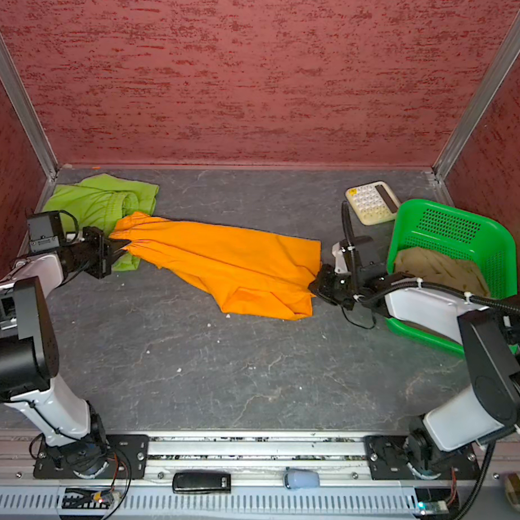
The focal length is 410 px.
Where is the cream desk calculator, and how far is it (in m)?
(373, 203), 1.139 m
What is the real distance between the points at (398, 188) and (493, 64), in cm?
38.9
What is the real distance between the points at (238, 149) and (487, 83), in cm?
67.3
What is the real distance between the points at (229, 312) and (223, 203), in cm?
34.0
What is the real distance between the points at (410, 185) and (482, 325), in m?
0.804
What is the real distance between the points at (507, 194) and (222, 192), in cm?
73.4
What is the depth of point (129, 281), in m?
1.001
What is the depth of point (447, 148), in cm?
121.2
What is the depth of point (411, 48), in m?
0.990
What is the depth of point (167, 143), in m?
1.221
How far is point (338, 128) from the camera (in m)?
1.166
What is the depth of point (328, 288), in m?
0.860
